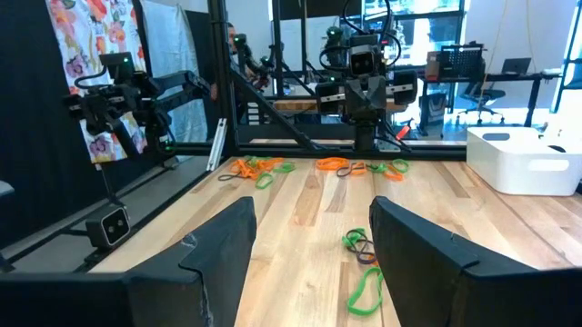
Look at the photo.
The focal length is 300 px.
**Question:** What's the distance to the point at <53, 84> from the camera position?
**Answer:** 53.2 inches

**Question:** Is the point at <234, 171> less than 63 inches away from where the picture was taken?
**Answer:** yes

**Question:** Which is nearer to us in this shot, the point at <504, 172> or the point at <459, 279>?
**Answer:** the point at <459, 279>

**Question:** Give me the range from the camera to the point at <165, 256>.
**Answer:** 2.5 inches

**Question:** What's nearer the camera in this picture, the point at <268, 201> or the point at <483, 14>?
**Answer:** the point at <268, 201>

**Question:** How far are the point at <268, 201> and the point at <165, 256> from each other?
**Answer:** 19.2 inches

